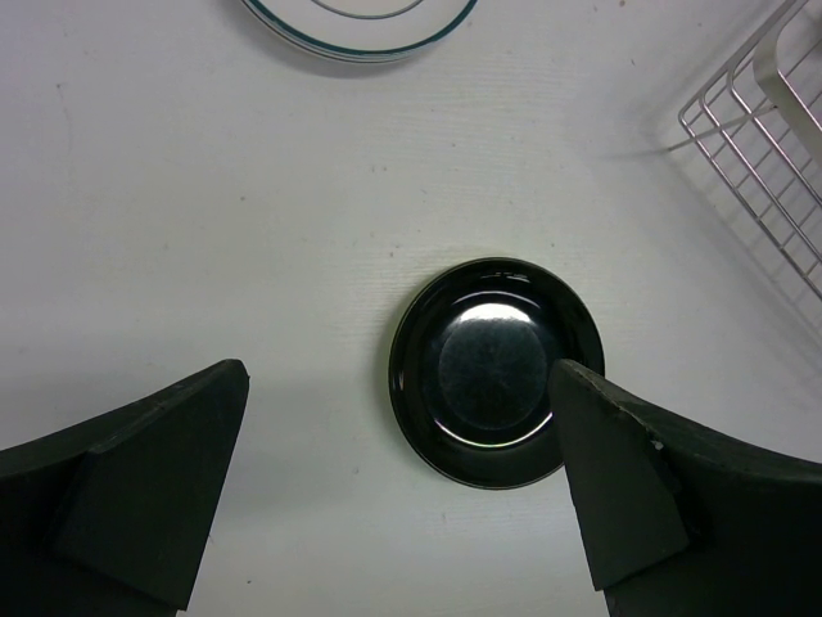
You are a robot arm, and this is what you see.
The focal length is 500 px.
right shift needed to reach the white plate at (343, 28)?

Nope.

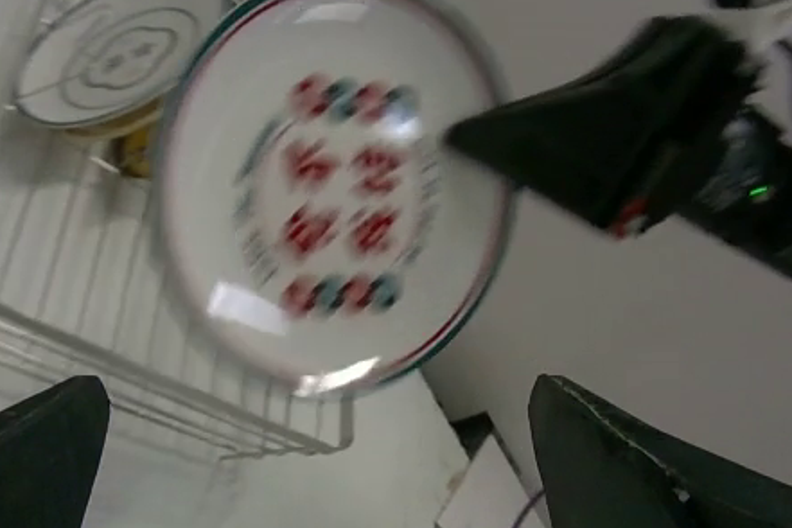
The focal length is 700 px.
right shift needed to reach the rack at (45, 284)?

Nope.

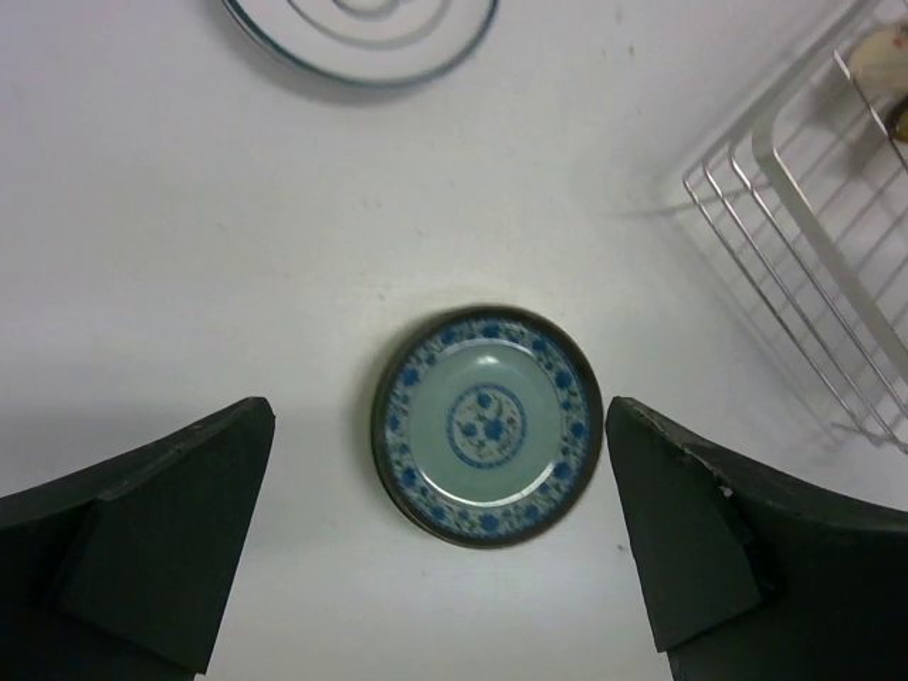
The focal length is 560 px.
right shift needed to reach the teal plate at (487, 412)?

Yep.

